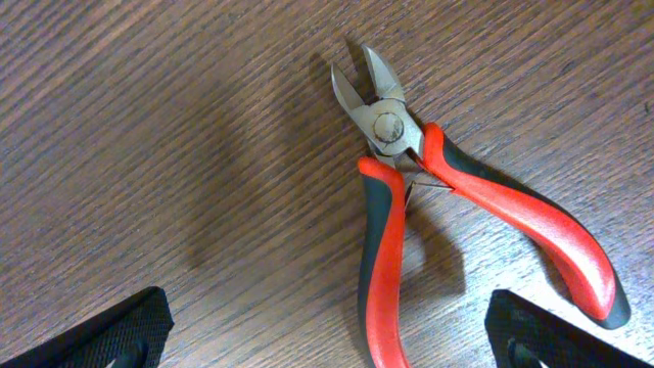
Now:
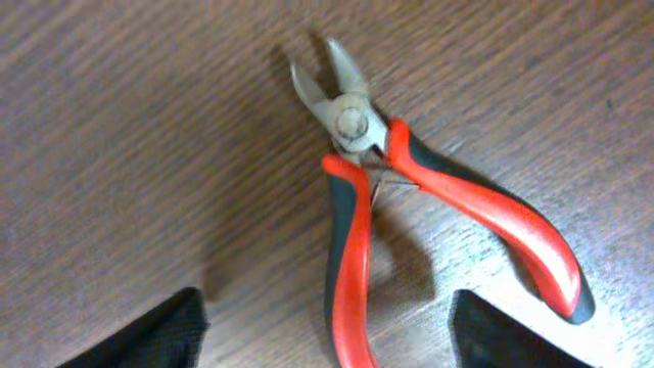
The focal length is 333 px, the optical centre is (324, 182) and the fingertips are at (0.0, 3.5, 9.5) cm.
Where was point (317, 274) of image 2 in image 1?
[350, 272]
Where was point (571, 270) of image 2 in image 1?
[606, 275]
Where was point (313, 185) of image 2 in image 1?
[348, 186]
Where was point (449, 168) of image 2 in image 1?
[481, 171]
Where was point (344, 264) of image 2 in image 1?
[379, 262]
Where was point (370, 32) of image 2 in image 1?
[406, 39]
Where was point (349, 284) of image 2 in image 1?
[383, 282]
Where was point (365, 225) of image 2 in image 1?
[399, 226]
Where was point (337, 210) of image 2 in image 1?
[372, 210]
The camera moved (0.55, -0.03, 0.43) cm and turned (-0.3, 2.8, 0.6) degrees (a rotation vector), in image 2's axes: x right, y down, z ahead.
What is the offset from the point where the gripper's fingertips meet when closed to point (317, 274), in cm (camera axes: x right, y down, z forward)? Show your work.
In image 1: (350, 272)
Lens distortion: small
Without the rotation = (350, 272) rotated by (0.3, -2.8, -0.6) degrees = (335, 270)
Parallax in x = 335 - 317 = 18 px
Pixels from centre = 335 - 324 = 11 px
Depth = (focal length * move right - pixels from centre * move ahead) / parallax = (333 * 0.55 - 11 * 0.43) / 18 = (183.15 - 4.73) / 18 = 178.42 / 18 = 9.9 cm
Right of the camera = (x - centre x) * depth / focal length = (317 - 324) * 9.9 / 333 = -0.2 cm
Down from the camera = (y - centre y) * depth / focal length = (274 - 182) * 9.9 / 333 = 2.7 cm
From the fingertips = (right, down, depth) - fingertips = (-0.2, 2.7, 9.9) - (0.0, 3.5, 9.5) = (-0.2, -0.8, 0.4) cm
Between the fingers? maybe
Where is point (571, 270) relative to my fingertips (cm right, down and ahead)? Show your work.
In image 1: (606, 275)
Lens distortion: small
Without the rotation = (606, 275) rotated by (0.3, -2.8, -0.6) degrees = (580, 267)
Parallax in x = 580 - 571 = 9 px, too small to triangulate
Depth: about 9.1 cm
Right of the camera = (x - centre x) * depth / focal length = (571 - 324) * 9.1 / 333 = 6.7 cm
Down from the camera = (y - centre y) * depth / focal length = (270 - 182) * 9.1 / 333 = 2.4 cm
From the fingertips = (right, down, depth) - fingertips = (6.7, 2.4, 9.1) - (0.0, 3.5, 9.5) = (6.7, -1.1, -0.4) cm
Between the fingers? no
